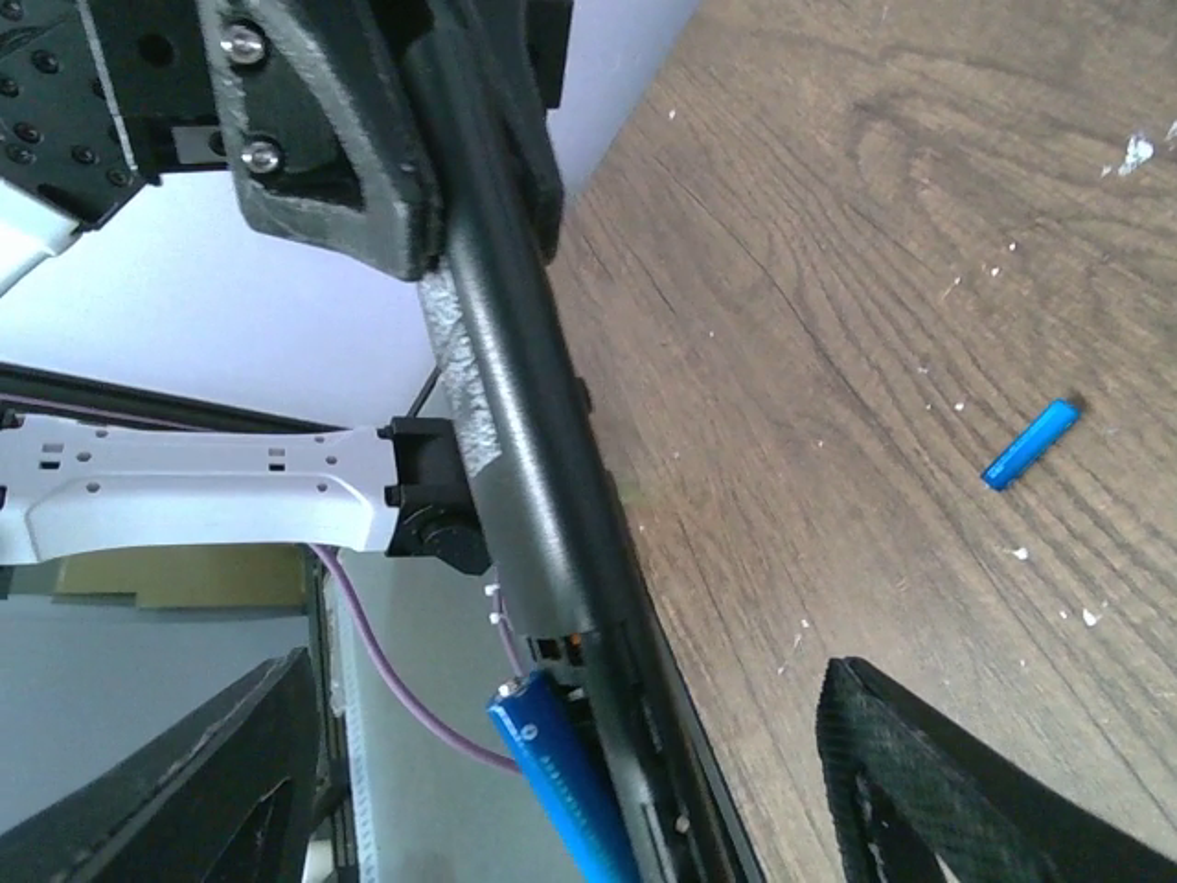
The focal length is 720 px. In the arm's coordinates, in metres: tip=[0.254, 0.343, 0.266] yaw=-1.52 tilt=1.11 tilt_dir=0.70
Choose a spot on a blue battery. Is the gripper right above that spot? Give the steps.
Blue battery: at (1060, 414)
Going straight down, the gripper lands at: (596, 700)
Gap right in the image: about -0.008 m (measured parallel to the ground, though from here the point appears right of the landing spot)
Gap up in the image: about 0.108 m
Image right, in the arm's axes = (cos(yaw), sin(yaw)) = (cos(-1.52), sin(-1.52)) = (0.051, -0.999)
Image up, in the arm's axes = (-sin(yaw), cos(yaw)) = (0.999, 0.051)
Move = gap right * image right + gap up * image up = -0.008 * (0.051, -0.999) + 0.108 * (0.999, 0.051) = (0.107, 0.014) m
Target = tip + move = (0.254, 0.343) + (0.107, 0.014) = (0.361, 0.357) m
Length of the move = sqrt(0.107^2 + 0.014^2) = 0.108 m
Lined up (within 0.02 m)? 0.108 >= 0.02, so no
